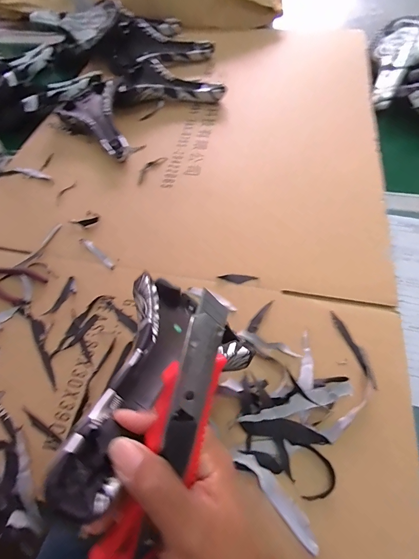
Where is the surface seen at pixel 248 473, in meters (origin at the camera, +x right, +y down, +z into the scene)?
(0.040, 0.200, 0.327)

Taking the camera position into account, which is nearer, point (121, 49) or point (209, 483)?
point (209, 483)

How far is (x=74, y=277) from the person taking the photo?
456 millimetres

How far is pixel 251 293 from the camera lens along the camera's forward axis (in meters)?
0.442

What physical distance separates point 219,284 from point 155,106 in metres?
0.457

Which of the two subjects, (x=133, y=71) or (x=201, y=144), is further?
(x=133, y=71)

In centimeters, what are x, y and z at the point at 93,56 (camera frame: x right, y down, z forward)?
(-28.6, -54.9, 75.5)

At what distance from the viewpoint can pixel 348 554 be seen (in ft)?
0.982

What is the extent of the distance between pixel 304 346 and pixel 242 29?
0.924m

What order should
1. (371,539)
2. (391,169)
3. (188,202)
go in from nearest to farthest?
(371,539) < (188,202) < (391,169)

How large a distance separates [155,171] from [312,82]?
1.391ft

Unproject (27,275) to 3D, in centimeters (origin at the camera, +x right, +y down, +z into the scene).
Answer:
(-27.2, -0.6, 45.5)

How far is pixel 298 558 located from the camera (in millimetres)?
302

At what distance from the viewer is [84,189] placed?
21.59 inches

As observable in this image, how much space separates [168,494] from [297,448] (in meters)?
0.231

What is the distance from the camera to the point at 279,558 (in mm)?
300

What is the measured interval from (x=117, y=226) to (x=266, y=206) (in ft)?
0.868

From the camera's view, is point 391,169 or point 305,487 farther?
point 391,169

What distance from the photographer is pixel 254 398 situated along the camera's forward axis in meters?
0.357

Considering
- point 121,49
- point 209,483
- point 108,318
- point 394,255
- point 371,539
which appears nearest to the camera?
point 209,483

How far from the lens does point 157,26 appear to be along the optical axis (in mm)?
788

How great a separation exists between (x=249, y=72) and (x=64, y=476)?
0.847 meters

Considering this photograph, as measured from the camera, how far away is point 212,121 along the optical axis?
2.107 feet
